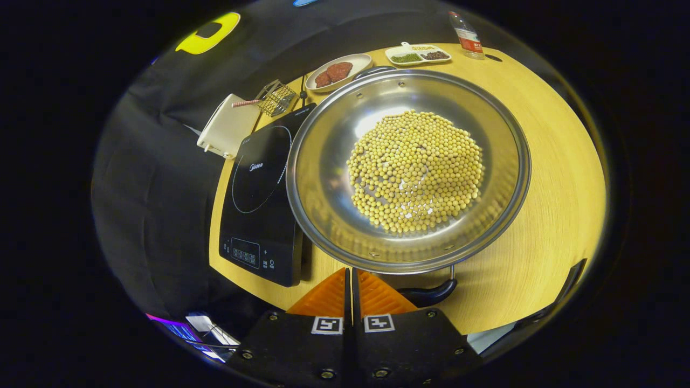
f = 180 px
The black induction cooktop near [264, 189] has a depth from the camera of 26.2 centimeters.
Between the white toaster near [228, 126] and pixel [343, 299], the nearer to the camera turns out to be pixel [343, 299].
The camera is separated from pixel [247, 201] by 27.9 centimeters.
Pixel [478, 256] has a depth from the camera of 14.0 centimeters.
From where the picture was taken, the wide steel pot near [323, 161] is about 22.6 centimeters away.
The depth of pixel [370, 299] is 9.0 centimeters.
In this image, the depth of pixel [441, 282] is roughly 15.2 centimeters.
